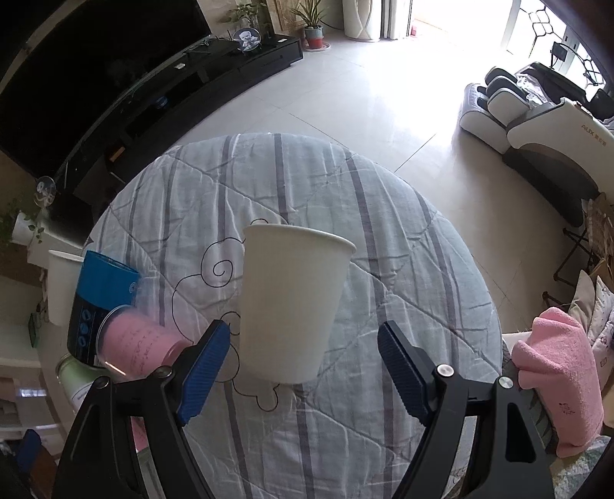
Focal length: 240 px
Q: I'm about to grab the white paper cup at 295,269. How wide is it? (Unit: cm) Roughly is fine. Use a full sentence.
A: The width of the white paper cup at 295,269 is 6 cm.
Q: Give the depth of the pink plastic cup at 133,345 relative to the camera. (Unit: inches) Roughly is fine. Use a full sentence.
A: The range from the camera to the pink plastic cup at 133,345 is 5 in.
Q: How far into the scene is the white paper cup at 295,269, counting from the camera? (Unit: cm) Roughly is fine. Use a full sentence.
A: The distance between the lens and the white paper cup at 295,269 is 13 cm.
